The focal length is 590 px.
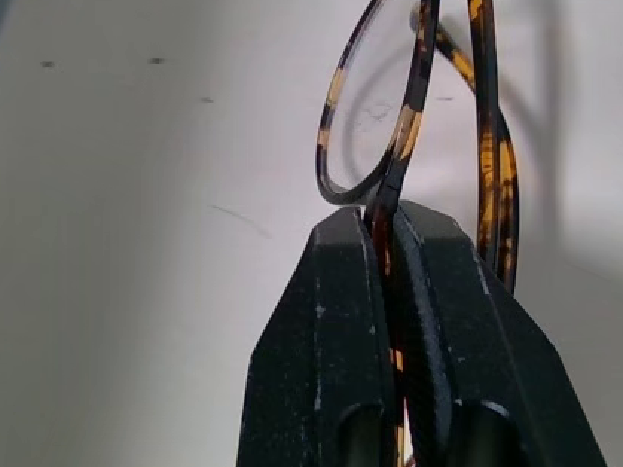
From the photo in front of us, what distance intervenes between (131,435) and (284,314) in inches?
3.26

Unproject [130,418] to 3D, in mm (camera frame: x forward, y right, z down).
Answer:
(138, -41, 42)

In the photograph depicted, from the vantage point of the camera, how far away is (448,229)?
8.0cm

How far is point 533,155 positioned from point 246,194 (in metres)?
0.070

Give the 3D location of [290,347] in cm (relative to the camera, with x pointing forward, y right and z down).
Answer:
(6.7, -0.2, 1.3)

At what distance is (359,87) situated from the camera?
15.2 cm

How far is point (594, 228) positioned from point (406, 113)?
5.9cm

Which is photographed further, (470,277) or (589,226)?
(589,226)

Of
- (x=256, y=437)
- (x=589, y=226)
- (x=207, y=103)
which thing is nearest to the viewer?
(x=256, y=437)

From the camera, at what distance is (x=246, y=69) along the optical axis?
0.540 ft

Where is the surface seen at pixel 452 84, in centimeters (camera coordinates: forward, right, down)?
(14.5, 3.6, -3.8)

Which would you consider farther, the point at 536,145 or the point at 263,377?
the point at 536,145

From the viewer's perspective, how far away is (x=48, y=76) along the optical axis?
0.183 m

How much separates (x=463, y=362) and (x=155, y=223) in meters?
0.109

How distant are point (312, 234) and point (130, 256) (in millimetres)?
83

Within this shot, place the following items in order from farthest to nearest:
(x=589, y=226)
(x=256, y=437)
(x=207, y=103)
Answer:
(x=207, y=103), (x=589, y=226), (x=256, y=437)

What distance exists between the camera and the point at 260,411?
0.062 meters

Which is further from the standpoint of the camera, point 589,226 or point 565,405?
point 589,226

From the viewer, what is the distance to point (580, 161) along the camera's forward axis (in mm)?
129

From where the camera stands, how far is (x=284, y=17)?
16.7 cm

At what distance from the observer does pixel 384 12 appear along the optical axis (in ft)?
0.504

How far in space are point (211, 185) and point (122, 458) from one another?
6.8cm

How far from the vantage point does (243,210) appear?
0.490 ft
